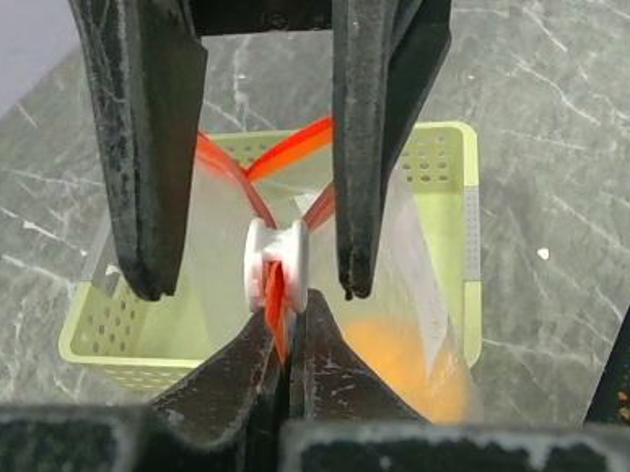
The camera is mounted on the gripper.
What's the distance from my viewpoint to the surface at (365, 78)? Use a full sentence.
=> The range from the camera to the surface at (365, 78) is 10.3 cm.
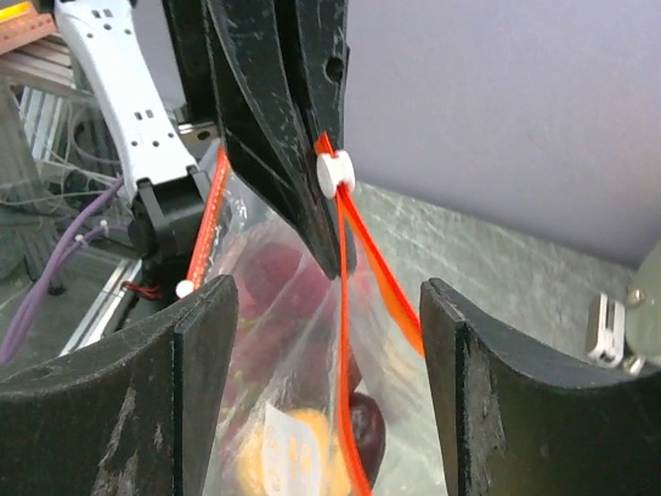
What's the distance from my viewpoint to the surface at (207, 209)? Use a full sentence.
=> The range from the camera to the surface at (207, 209) is 44.8 cm.
